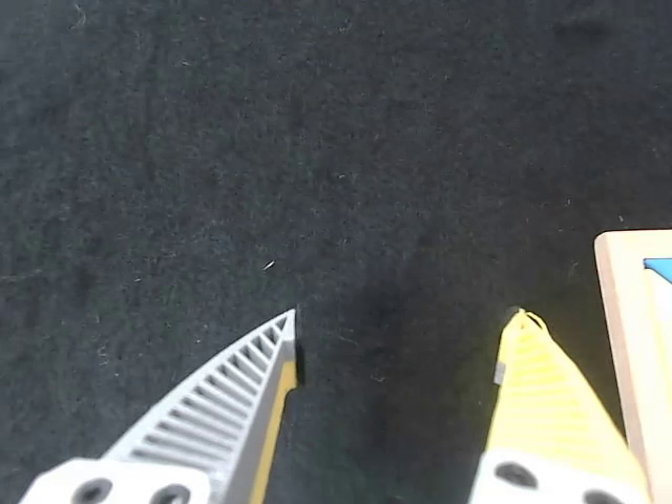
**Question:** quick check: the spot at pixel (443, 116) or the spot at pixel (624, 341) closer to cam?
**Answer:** the spot at pixel (624, 341)

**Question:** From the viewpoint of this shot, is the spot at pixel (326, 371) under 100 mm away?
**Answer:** no

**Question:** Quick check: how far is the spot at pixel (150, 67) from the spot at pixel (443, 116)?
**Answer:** 119 mm

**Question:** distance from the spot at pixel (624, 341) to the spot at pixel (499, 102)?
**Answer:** 93 mm

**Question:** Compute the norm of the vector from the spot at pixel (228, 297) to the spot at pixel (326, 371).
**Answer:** 43 mm

